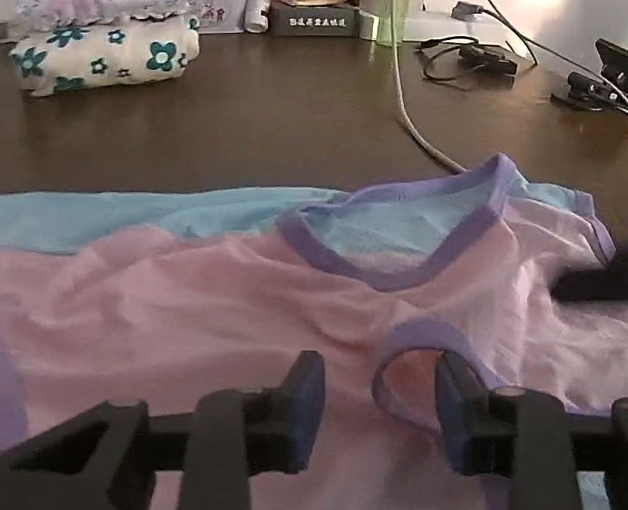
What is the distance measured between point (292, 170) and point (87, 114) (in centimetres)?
18.4

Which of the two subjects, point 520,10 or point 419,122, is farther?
point 520,10

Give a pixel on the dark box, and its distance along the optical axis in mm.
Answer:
(318, 21), 652 mm

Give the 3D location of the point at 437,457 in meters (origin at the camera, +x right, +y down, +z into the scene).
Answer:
(0.038, 0.065, 0.171)

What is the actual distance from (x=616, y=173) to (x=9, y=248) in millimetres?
409

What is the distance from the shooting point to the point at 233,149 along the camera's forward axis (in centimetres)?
36.9

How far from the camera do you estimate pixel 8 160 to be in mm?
337

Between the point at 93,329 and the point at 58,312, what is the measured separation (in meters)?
0.019

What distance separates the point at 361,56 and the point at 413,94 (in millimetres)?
129

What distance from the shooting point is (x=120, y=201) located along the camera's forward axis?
0.289 m

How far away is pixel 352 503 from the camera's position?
0.157 metres

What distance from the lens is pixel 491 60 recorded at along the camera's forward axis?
1.939 feet

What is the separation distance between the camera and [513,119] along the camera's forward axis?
0.470 m

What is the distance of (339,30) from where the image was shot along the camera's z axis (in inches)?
26.11

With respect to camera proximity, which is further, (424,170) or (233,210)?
(424,170)

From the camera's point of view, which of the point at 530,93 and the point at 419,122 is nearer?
the point at 419,122

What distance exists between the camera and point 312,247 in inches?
9.97

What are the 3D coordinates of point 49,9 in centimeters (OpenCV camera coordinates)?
(-22.1, -19.4, 39.7)
